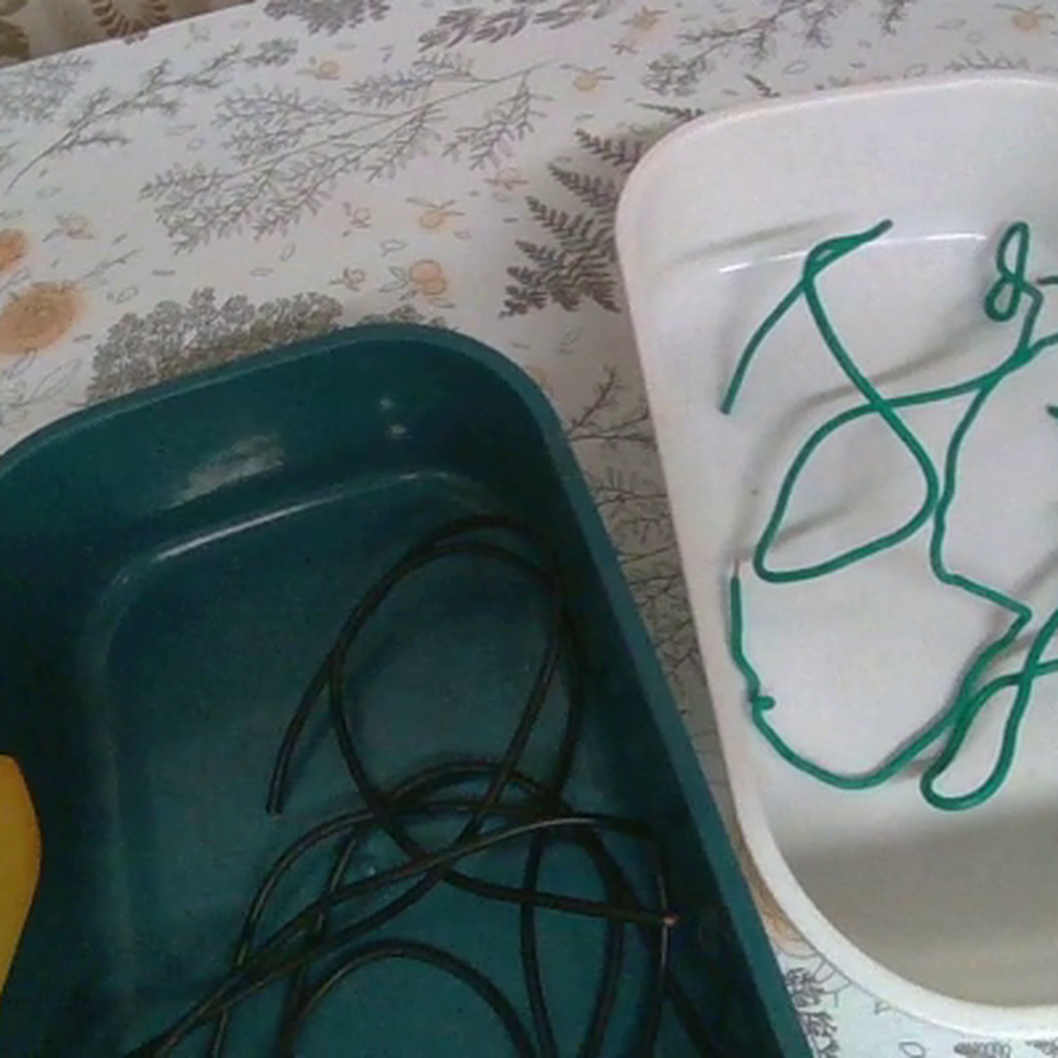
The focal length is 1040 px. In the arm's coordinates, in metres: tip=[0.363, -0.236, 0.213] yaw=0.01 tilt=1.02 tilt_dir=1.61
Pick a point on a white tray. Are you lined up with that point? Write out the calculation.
White tray: pixel (947, 913)
Going straight down, the gripper lands at: (585, 977)
Offset right in the picture ≈ 0.090 m
Offset up in the picture ≈ 0.013 m
Picture right, in the arm's axes = (cos(yaw), sin(yaw)) = (cos(0.01), sin(0.01)) = (1.000, 0.010)
Picture up, in the arm's axes = (-sin(yaw), cos(yaw)) = (-0.010, 1.000)
Move = offset right * picture right + offset up * picture up = 0.090 * (1.000, 0.010) + 0.013 * (-0.010, 1.000) = (0.090, 0.014) m
Target = tip + move = (0.363, -0.236) + (0.090, 0.014) = (0.453, -0.222) m
Distance to move = sqrt(0.090^2 + 0.014^2) = 0.091 m
Lined up (within 0.02 m)? 0.091 >= 0.02, so no
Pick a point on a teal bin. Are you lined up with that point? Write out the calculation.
Teal bin: pixel (136, 591)
Going straight down, the gripper lands at: (585, 977)
Offset right in the picture ≈ -0.130 m
Offset up in the picture ≈ 0.103 m
Picture right, in the arm's axes = (cos(yaw), sin(yaw)) = (cos(0.01), sin(0.01)) = (1.000, 0.010)
Picture up, in the arm's axes = (-sin(yaw), cos(yaw)) = (-0.010, 1.000)
Move = offset right * picture right + offset up * picture up = -0.130 * (1.000, 0.010) + 0.103 * (-0.010, 1.000) = (-0.131, 0.102) m
Target = tip + move = (0.363, -0.236) + (-0.131, 0.102) = (0.232, -0.134) m
Distance to move = sqrt((-0.131)^2 + 0.102^2) = 0.166 m
Lined up (within 0.02 m)? 0.166 >= 0.02, so no
